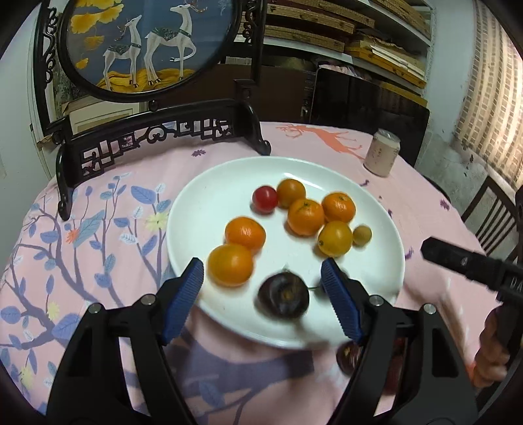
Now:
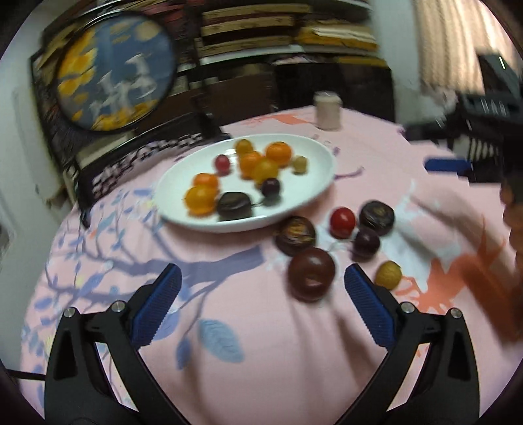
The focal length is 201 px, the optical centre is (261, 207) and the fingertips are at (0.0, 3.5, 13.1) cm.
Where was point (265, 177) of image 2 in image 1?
[330, 254]
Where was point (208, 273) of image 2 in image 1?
[243, 378]
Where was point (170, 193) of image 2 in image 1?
[187, 222]
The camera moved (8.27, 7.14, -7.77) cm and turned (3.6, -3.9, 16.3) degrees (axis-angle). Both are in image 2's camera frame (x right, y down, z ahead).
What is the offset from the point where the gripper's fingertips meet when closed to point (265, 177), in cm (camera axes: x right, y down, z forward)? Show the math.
Same point in image 1: (330, 254)
Lens distortion: small
Corrected for the turn = (330, 254) rotated by (-3.6, 3.9, -16.3) degrees = (359, 245)
Parallax in x = 359 − 265 = 94 px
Pixels from centre = 359 − 261 = 98 px
Depth = (focal length × move right − pixels from centre × move ahead) ÷ parallax = (201 × 8.27 − 98 × (-7.77)) ÷ 94 = (1662.27 − (-761.46)) ÷ 94 = 2423.73 ÷ 94 = 25.8 cm
Right of the camera = (x − centre x) × depth ÷ focal length = (265 − 261) × 25.8 ÷ 201 = 0.5 cm
Down from the camera = (y − centre y) × depth ÷ focal length = (177 − 207) × 25.8 ÷ 201 = -3.9 cm
From the fingertips = (right, down, depth) − fingertips = (0.5, -3.9, 25.8) − (0.0, 3.5, 13.1) = (0.5, -7.4, 12.7) cm
Would closing now pinch that exact spot? no
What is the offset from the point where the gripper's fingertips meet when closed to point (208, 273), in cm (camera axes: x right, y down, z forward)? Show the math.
Same point in image 1: (243, 378)
Lens distortion: too large to triangulate
Depth ≈ 18.1 cm
Right of the camera ≈ -5.0 cm
Down from the camera ≈ 6.4 cm
From the fingertips = (right, down, depth) − fingertips = (-5.0, 6.4, 18.1) − (0.0, 3.5, 13.1) = (-5.0, 2.9, 5.0) cm
Would closing now pinch that exact spot? no
